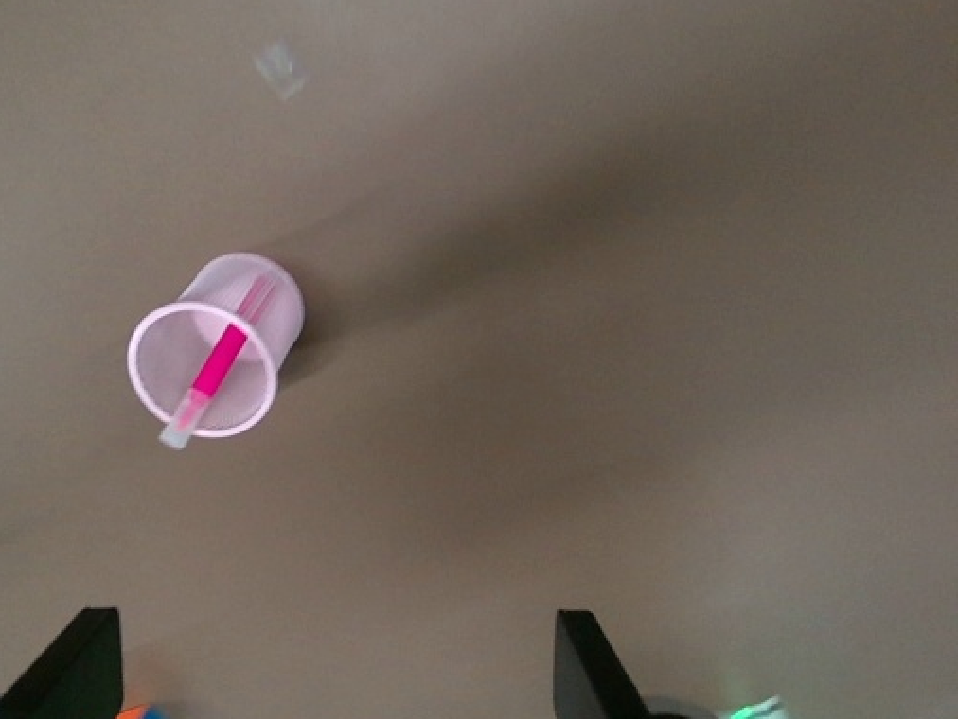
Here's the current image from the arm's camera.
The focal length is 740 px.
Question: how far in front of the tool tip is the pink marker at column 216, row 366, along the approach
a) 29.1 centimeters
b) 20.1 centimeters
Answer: a

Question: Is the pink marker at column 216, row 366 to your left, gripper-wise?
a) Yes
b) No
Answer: a

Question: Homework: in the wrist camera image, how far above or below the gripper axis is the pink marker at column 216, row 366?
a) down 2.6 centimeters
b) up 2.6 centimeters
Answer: b

